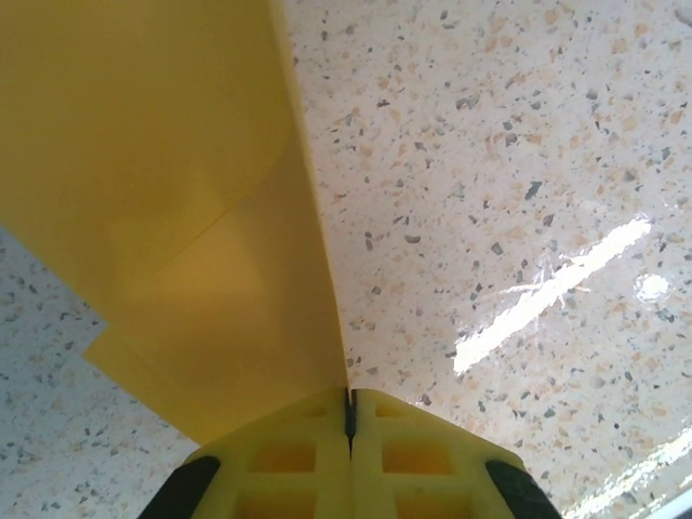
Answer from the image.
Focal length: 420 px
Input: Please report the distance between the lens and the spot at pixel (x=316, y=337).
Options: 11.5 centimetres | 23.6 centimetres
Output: 11.5 centimetres
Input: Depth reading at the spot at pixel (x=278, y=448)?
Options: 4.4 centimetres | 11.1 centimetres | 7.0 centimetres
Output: 7.0 centimetres
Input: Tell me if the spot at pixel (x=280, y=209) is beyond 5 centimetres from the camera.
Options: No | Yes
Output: Yes
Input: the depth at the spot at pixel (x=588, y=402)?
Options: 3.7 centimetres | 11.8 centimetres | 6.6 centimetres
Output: 11.8 centimetres
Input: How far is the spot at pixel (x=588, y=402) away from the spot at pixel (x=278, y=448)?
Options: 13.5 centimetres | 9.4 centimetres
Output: 9.4 centimetres
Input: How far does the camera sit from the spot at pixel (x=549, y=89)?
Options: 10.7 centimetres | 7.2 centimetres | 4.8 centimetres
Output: 10.7 centimetres
